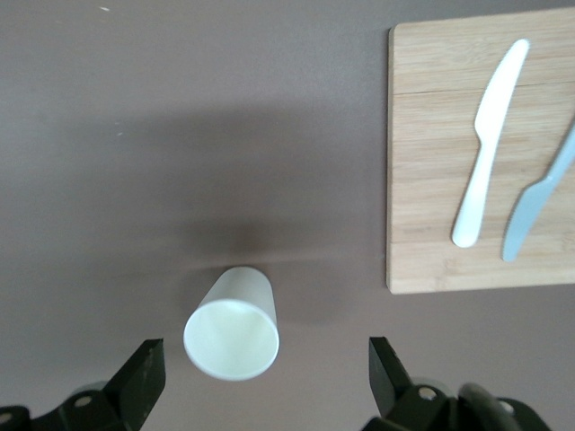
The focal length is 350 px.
**If a pan meant to centre the wooden cutting board at x=444, y=62 went the wrong way, which edge of the view would the wooden cutting board at x=444, y=62 drift toward, right or left?**
right

**For someone being photographed and looking back at this camera, is the wooden cutting board at x=444, y=62 on their right or left?**
left

